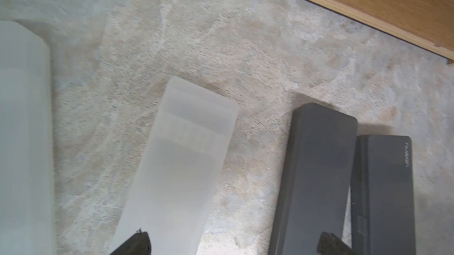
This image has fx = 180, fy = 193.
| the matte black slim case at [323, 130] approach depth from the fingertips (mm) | 108 |
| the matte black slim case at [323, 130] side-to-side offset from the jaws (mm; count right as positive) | +89 |
